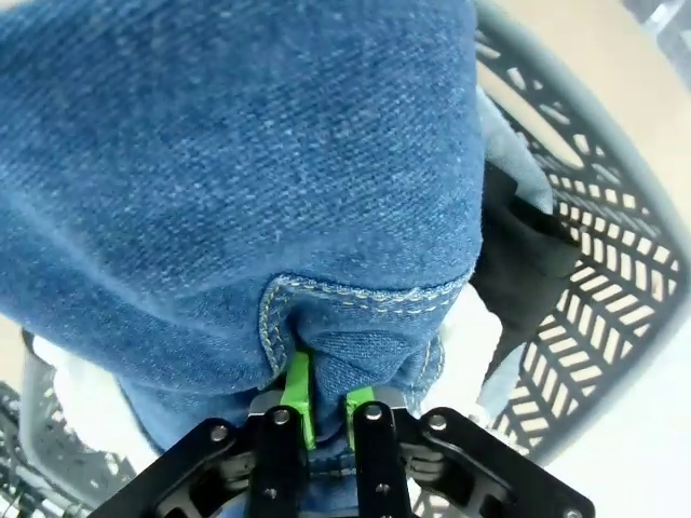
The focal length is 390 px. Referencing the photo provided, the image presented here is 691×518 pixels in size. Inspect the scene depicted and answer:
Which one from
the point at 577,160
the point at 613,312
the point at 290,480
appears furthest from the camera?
the point at 613,312

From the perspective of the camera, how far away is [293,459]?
84 millimetres

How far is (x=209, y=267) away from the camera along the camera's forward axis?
79mm

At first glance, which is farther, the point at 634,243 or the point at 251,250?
the point at 634,243

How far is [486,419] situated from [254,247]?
0.540 feet

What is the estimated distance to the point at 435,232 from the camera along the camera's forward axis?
0.273 ft

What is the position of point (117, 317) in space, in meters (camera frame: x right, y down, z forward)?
(-0.060, 0.013, 0.090)

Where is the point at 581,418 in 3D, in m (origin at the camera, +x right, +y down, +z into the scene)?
(0.105, 0.066, 0.144)

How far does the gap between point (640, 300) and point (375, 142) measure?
15.5cm

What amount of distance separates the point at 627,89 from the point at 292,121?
26.4 cm

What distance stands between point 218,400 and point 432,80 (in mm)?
111

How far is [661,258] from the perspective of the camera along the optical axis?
0.133 m

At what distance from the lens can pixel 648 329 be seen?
0.134 metres

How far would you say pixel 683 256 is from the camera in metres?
0.115

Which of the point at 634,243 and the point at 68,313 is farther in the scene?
the point at 634,243

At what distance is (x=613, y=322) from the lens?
0.154 metres

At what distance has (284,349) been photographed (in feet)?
0.365

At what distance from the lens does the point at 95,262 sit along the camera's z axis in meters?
0.075

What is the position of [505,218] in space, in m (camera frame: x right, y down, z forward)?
(0.074, -0.023, 0.171)

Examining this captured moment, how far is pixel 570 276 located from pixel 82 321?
0.724ft

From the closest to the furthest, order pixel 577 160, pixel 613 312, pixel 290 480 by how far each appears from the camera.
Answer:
pixel 290 480 → pixel 577 160 → pixel 613 312

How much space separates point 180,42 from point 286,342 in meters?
0.083
